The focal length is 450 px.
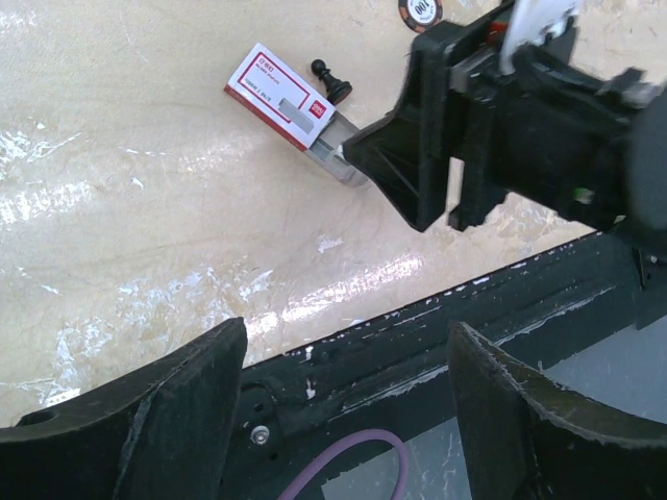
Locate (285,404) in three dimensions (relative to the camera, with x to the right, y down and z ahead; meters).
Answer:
(-0.035, 0.115, 0.336)

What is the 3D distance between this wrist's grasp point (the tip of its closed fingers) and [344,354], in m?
0.211

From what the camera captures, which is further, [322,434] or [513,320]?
[513,320]

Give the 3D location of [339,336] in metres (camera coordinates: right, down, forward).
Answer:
(0.005, 0.068, 0.349)

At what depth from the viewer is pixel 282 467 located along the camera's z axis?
333 mm

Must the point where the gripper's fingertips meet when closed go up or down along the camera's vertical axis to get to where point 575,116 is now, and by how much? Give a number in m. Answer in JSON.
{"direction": "up", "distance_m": 0.076}

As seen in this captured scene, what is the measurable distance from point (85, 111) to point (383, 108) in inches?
7.98

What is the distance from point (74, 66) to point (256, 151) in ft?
0.382

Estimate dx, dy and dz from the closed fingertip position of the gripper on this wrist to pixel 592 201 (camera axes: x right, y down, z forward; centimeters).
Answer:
(9.5, -4.4, 1.6)

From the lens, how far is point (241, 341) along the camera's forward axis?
142 millimetres

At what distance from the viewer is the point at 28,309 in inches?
11.06

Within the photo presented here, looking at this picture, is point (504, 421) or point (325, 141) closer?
point (504, 421)

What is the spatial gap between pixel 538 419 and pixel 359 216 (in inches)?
11.28

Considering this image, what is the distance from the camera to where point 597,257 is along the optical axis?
0.442 metres

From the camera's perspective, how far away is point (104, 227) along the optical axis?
29.2 centimetres

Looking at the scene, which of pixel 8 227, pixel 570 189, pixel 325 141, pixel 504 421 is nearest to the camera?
pixel 504 421

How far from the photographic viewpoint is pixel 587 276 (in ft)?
1.437

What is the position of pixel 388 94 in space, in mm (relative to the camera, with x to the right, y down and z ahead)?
(44, -123, 352)

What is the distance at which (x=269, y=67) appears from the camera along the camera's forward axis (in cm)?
30.4

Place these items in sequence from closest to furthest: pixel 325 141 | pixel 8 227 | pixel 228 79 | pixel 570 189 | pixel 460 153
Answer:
pixel 570 189, pixel 460 153, pixel 8 227, pixel 228 79, pixel 325 141

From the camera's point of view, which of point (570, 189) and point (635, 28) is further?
point (635, 28)

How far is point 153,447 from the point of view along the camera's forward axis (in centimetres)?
8.5

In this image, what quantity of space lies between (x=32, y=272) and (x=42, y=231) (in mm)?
25

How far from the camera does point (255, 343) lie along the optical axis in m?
0.330

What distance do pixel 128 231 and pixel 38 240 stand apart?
0.160 feet

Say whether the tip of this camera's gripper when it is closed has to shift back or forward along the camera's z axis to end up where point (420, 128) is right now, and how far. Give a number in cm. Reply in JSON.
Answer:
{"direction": "forward", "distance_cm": 5.5}

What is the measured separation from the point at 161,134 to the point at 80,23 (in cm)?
7.5
